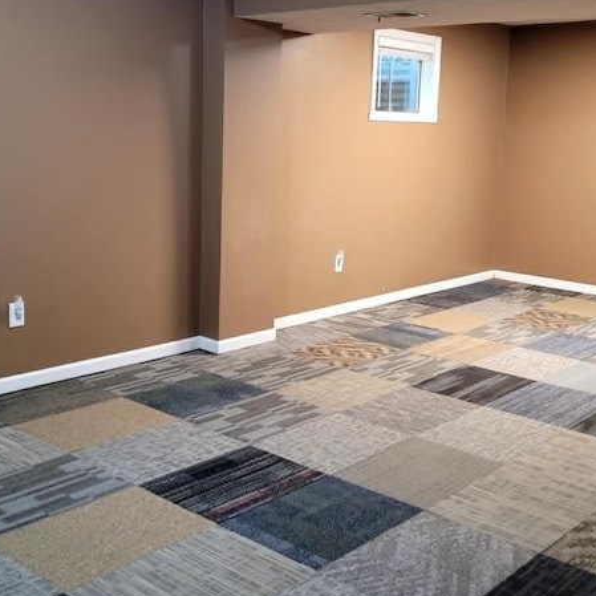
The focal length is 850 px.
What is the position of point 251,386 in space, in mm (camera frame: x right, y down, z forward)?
(-230, 440, 4195)

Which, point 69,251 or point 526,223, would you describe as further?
point 526,223

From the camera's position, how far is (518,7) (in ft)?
12.6

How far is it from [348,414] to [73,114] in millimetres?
1916

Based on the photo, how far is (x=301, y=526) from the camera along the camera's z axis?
2763mm

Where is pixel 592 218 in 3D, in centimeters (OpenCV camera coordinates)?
(233, -63, 667)

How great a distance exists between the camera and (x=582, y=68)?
259 inches

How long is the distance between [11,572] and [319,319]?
11.3ft

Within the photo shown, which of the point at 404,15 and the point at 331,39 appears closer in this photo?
the point at 404,15

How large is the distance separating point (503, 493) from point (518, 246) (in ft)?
14.5

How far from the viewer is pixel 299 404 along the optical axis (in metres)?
3.96

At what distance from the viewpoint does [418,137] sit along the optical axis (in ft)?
20.6

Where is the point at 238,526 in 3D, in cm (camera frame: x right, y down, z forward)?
(-19, 74, 275)

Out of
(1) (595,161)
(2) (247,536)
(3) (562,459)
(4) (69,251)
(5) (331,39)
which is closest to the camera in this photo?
(2) (247,536)

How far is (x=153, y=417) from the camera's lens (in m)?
3.73

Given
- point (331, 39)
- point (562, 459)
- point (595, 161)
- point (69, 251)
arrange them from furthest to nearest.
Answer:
point (595, 161) > point (331, 39) > point (69, 251) > point (562, 459)

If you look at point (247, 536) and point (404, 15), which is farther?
point (404, 15)

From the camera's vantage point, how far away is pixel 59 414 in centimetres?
374

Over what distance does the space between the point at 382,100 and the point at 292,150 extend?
111cm

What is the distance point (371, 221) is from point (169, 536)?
3.68 m

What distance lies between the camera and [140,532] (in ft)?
8.79

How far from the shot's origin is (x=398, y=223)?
6.23 meters

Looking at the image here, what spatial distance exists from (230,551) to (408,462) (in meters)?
0.98
